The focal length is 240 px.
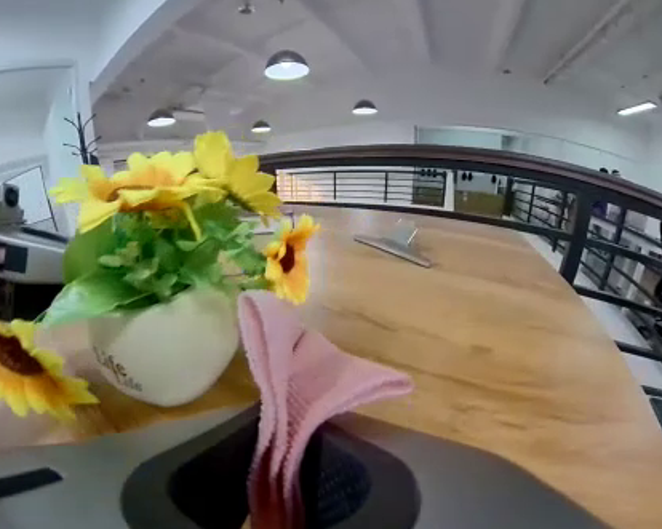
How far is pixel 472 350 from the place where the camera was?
205 millimetres

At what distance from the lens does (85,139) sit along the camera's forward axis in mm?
1360

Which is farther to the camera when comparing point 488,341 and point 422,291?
point 422,291

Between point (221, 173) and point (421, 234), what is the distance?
1.711 ft

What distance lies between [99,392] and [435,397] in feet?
0.857

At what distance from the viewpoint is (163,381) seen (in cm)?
11.7

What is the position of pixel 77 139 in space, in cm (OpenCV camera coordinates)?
(-219.7, -123.2, 135.0)

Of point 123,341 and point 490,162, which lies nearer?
point 123,341

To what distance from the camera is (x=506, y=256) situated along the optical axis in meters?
0.464

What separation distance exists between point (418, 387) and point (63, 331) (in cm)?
39.0

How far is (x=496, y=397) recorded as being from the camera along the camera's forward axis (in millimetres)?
155

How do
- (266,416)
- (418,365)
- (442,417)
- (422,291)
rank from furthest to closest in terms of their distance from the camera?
1. (422,291)
2. (418,365)
3. (442,417)
4. (266,416)

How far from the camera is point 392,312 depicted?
263mm

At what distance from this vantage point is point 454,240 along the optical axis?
0.544 meters

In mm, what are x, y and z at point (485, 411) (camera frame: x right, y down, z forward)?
(112, 98, 143)

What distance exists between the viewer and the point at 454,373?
0.589ft

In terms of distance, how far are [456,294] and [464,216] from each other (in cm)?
63.1
